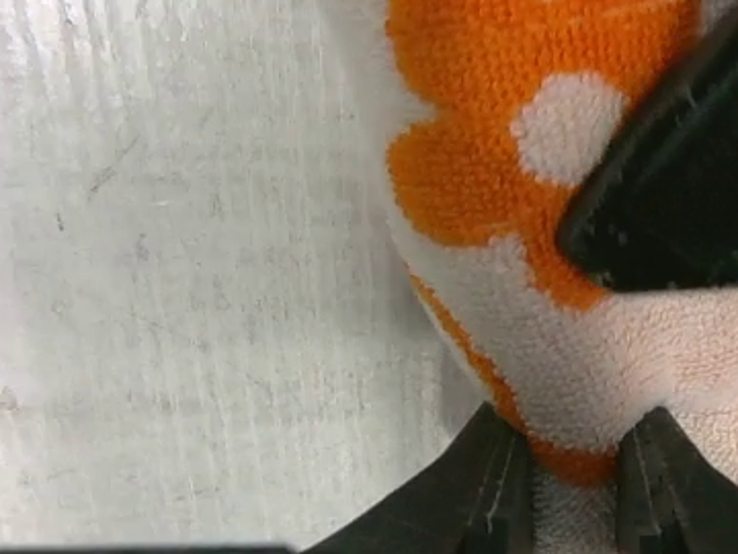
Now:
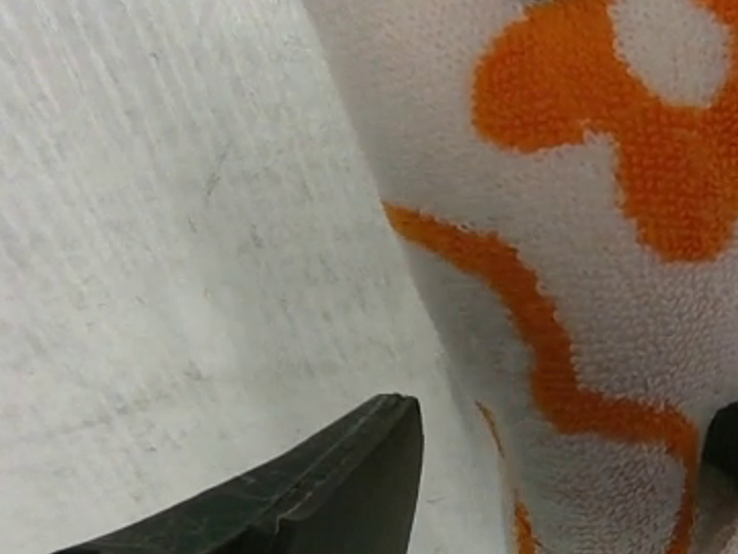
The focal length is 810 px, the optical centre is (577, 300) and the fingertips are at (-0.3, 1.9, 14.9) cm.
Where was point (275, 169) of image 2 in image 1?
[186, 176]
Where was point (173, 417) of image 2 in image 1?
out of view
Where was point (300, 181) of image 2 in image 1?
[213, 193]
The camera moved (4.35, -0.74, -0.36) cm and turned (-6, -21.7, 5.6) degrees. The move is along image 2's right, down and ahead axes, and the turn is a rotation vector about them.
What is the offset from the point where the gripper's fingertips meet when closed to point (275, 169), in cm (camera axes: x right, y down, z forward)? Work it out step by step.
Same point in image 1: (186, 176)
Lens distortion: small
With the camera's turn undone = (186, 176) rotated by (6, 21.7, -5.6) degrees = (502, 125)
Disparity in x = 502 - 275 = 227 px
Pixels from centre = 502 - 577 = -75 px
Depth = (focal length · move right - pixels from centre · move ahead) / disparity = (810 · 4.35 - (-75) · (-0.36)) / 227 = (3523.5 - 27) / 227 = 3496.5 / 227 = 15.4 cm
Right of the camera = (x - centre x) · depth / focal length = (275 - 577) · 15.4 / 810 = -5.7 cm
Down from the camera = (y - centre y) · depth / focal length = (169 - 300) · 15.4 / 810 = -2.5 cm
Offset = (right, down, depth) - fingertips = (-5.7, -2.5, 15.4) - (-0.3, 1.9, 14.9) = (-5.4, -4.4, 0.5) cm
Between the fingers? no
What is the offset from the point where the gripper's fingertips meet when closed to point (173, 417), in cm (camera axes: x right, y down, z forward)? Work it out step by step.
Same point in image 1: out of view, so can't triangulate
Estimated depth ≈ 18.1 cm
Right of the camera = (x - centre x) · depth / focal length = (173 - 577) · 18.1 / 810 = -9.0 cm
Down from the camera = (y - centre y) · depth / focal length = (417 - 300) · 18.1 / 810 = 2.6 cm
Offset = (right, down, depth) - fingertips = (-9.0, 2.6, 18.1) - (-0.3, 1.9, 14.9) = (-8.7, 0.7, 3.2) cm
Between the fingers? no
